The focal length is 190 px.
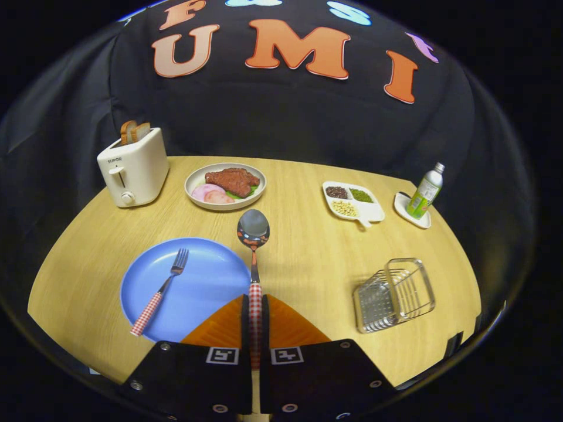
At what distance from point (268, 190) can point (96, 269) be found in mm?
441

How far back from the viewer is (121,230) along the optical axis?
0.297 metres

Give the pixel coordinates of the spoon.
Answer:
(254, 258)

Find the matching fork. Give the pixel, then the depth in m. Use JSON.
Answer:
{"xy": [160, 292], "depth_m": 0.202}

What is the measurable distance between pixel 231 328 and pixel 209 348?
0.093 feet

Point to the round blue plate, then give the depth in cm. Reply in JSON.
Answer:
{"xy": [204, 281], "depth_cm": 25.0}

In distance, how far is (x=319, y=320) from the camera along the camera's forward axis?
230mm

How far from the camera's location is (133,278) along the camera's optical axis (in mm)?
208

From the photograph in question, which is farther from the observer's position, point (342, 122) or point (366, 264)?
point (342, 122)

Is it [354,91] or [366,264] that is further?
[354,91]

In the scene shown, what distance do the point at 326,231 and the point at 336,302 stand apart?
0.547 feet

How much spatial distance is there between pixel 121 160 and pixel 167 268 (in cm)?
26.1

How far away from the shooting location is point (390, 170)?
730 mm

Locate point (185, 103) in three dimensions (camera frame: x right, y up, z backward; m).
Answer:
(-0.340, 0.476, -0.548)

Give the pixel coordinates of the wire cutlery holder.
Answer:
[394,295]

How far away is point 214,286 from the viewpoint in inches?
9.63

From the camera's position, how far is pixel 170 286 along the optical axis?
227 mm

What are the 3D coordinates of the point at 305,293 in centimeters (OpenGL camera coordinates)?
(4.0, -14.3, -26.6)

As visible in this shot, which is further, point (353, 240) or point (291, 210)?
point (291, 210)

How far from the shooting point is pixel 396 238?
0.384m

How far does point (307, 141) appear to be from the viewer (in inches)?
25.92
